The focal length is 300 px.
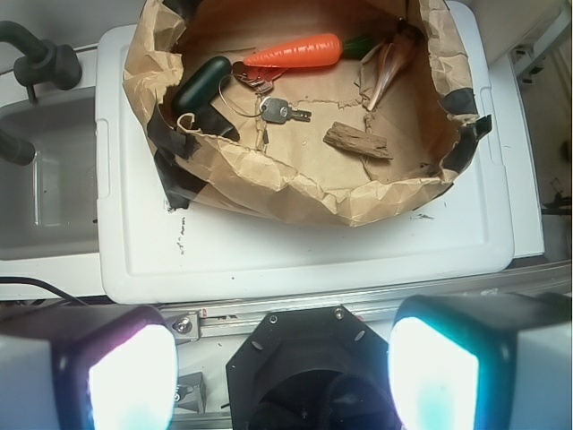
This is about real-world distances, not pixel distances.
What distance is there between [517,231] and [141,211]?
39.4 centimetres

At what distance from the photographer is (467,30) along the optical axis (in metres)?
0.306

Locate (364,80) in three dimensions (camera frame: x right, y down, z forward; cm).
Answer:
(9.5, -14.3, 29.8)

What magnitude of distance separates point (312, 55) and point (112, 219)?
26.4 centimetres

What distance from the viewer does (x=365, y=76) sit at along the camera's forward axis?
29.7cm

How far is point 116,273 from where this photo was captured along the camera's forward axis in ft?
0.982

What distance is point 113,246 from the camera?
0.301 metres

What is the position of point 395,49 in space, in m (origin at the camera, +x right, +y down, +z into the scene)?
(0.118, -0.162, 0.273)

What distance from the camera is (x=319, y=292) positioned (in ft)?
0.963

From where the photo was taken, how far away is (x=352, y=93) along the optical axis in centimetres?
30.2

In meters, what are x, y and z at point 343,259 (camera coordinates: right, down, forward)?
(0.071, 0.040, 0.295)

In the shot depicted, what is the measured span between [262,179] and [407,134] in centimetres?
18.8

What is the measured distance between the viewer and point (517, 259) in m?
0.292

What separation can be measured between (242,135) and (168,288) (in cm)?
17.3

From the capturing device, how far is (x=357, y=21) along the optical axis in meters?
0.284

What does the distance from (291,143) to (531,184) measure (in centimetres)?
26.2

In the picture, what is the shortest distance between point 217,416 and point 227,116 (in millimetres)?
304

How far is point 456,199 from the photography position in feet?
0.970
